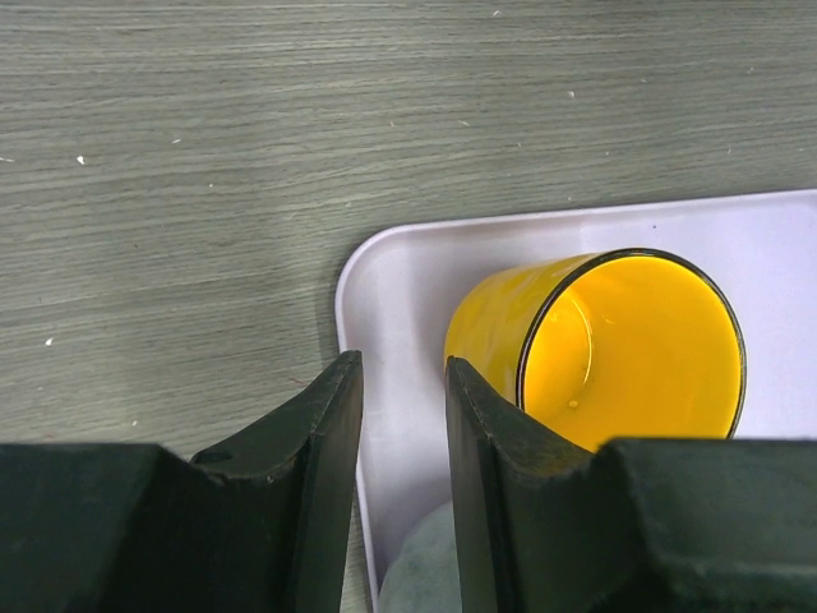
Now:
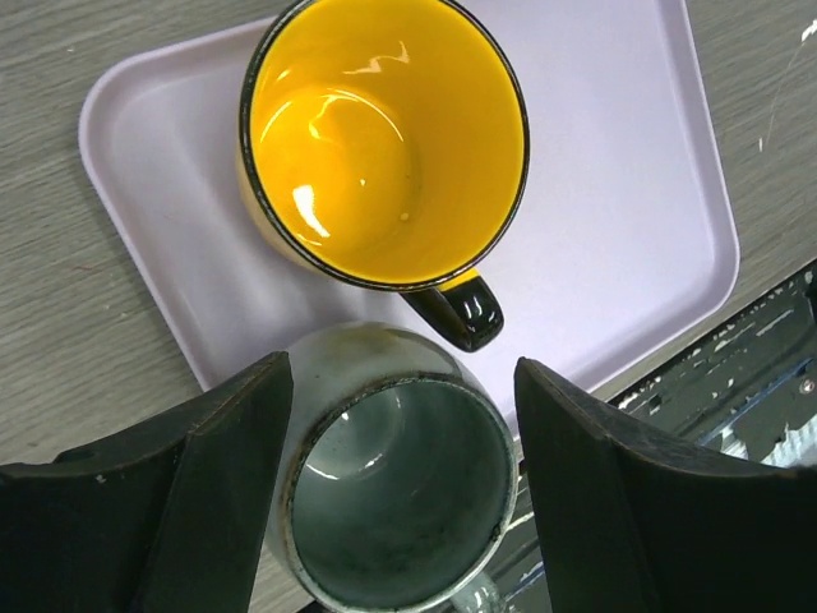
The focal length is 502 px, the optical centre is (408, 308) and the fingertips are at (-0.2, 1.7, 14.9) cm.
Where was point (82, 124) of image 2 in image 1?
[351, 261]
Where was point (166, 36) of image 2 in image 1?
[420, 208]
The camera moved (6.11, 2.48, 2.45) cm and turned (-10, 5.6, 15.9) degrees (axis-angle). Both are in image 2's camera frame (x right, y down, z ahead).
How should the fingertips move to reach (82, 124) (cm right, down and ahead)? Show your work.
In image 1: (351, 261)
Lens distortion: small
Corrected for the turn = (351, 261) rotated by (10, -5.6, -15.9) degrees = (275, 195)
Disparity in x = 275 - 82 = 193 px
Pixels from centre = 275 - 408 = -133 px
Depth = (focal length * move right - pixels from centre * move ahead) / disparity = (502 * 6.11 - (-133) * 2.45) / 193 = (3067.22 - (-325.85)) / 193 = 3393.07 / 193 = 17.6 cm
Right of the camera ≈ -11.6 cm
Down from the camera ≈ -6.6 cm
Offset = (right, down, depth) - fingertips = (-11.6, -6.6, 17.6) - (-0.2, 1.7, 14.9) = (-11.4, -8.3, 2.7) cm
If I closed now, would that point be between the fingertips? no
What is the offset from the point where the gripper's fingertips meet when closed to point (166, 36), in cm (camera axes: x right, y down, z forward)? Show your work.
In image 1: (420, 208)
Lens distortion: small
Corrected for the turn = (420, 208) rotated by (10, -5.6, -15.9) degrees = (329, 120)
Disparity in x = 329 - 166 = 163 px
Pixels from centre = 329 - 408 = -79 px
Depth = (focal length * move right - pixels from centre * move ahead) / disparity = (502 * 6.11 - (-79) * 2.45) / 163 = (3067.22 - (-193.55)) / 163 = 3260.77 / 163 = 20.0 cm
Right of the camera ≈ -9.8 cm
Down from the camera ≈ -11.0 cm
Offset = (right, down, depth) - fingertips = (-9.8, -11.0, 20.0) - (-0.2, 1.7, 14.9) = (-9.6, -12.7, 5.1) cm
If I closed now, would that point be between the fingertips? no
